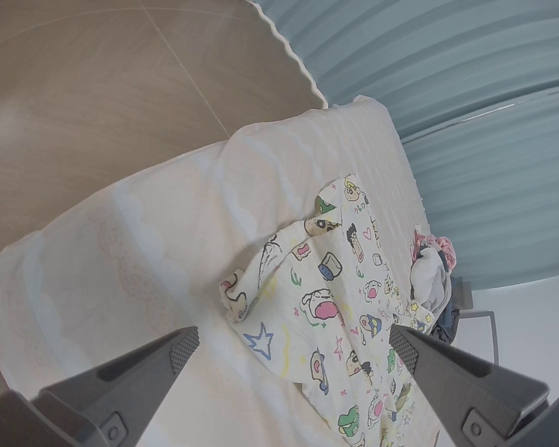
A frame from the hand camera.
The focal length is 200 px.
| point (376, 192) z-depth | 453 millimeters |
| larger camera distance point (424, 348) or point (405, 206) | point (405, 206) |
| distance camera to point (392, 394) | 289 millimeters |
| depth diff point (380, 353) - point (286, 241) | 100 millimeters |
